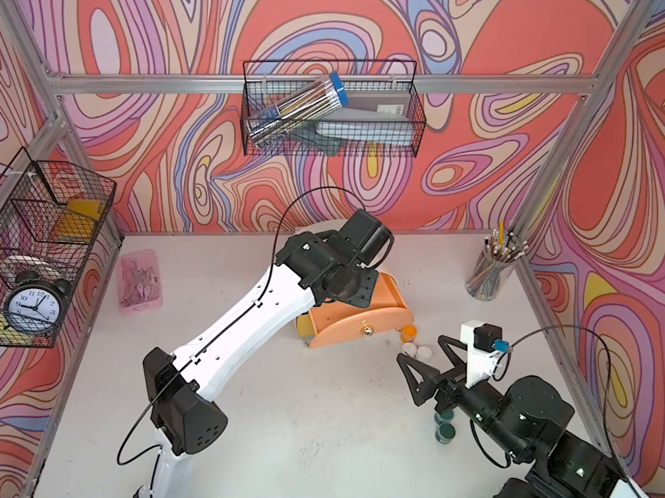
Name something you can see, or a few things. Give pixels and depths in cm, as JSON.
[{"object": "pink plastic case", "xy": [138, 284], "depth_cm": 109.1}, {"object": "pencil holder cup", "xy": [501, 249], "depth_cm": 96.9}]
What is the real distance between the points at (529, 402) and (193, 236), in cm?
98.6
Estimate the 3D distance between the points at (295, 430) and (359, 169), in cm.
67.1
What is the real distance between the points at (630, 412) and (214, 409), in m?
0.860
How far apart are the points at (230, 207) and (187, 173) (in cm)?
15.1
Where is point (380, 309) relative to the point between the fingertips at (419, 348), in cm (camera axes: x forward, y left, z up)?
6.2, 5.2, 6.0
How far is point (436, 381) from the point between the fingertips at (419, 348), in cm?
10.6
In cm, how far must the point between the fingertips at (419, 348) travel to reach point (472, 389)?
11.2
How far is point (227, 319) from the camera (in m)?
0.497
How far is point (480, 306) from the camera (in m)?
1.074
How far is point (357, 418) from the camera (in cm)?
88.8
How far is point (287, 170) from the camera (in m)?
1.113
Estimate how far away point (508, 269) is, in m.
1.012
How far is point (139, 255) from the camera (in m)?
1.181
